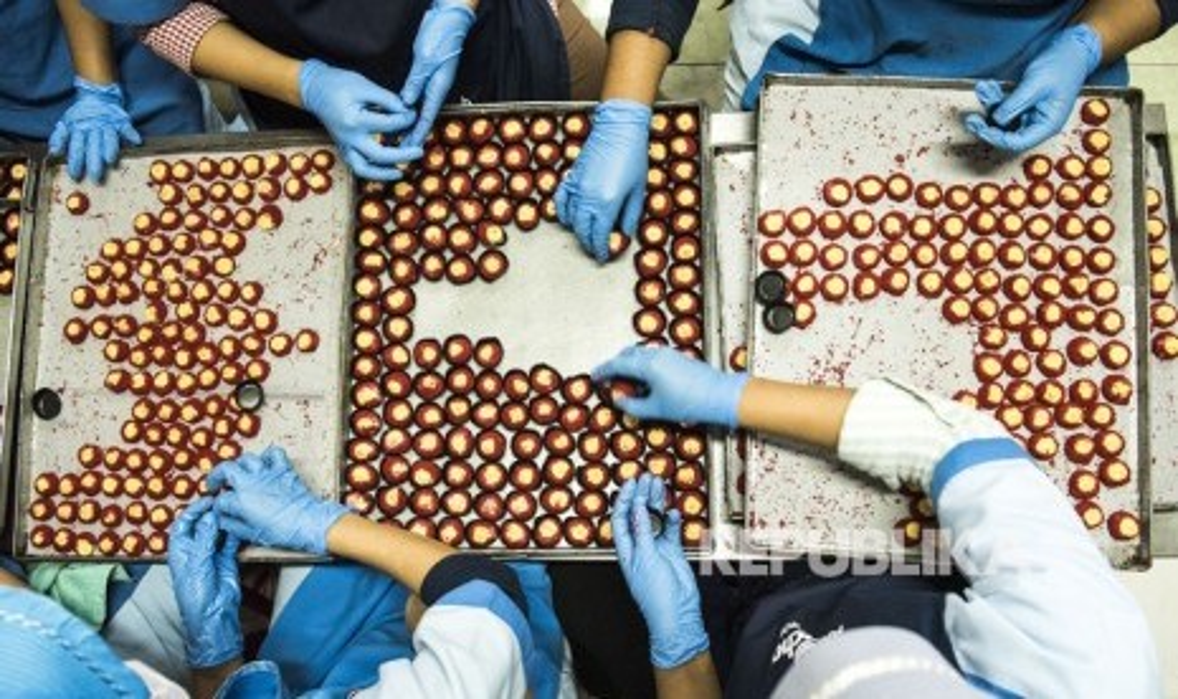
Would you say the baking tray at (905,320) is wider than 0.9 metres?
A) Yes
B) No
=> B) No
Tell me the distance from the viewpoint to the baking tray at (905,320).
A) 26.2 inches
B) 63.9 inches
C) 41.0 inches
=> B) 63.9 inches
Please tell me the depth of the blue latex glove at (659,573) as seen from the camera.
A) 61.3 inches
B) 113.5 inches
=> A) 61.3 inches
